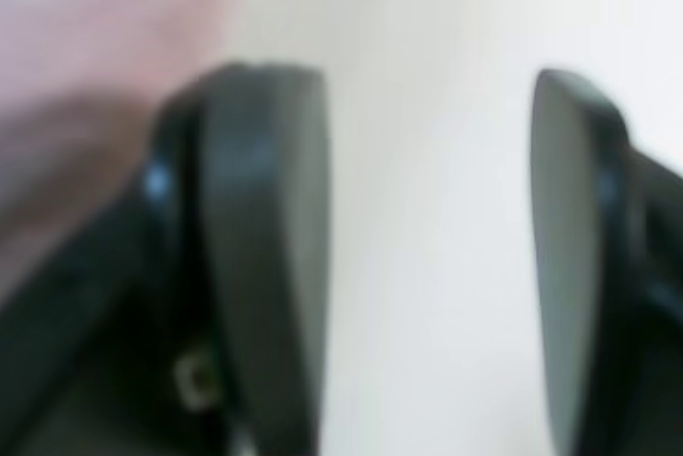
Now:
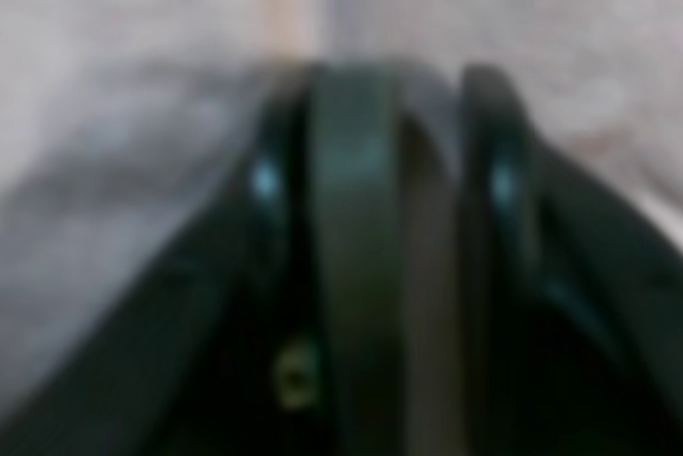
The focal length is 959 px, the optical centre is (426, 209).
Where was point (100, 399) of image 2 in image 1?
on the gripper
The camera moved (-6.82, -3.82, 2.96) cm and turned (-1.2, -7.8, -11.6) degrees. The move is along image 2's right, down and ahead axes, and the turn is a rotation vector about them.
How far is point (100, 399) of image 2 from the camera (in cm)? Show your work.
In image 1: it moves with the camera, so can't triangulate
Depth by eye ≈ 7.1 cm
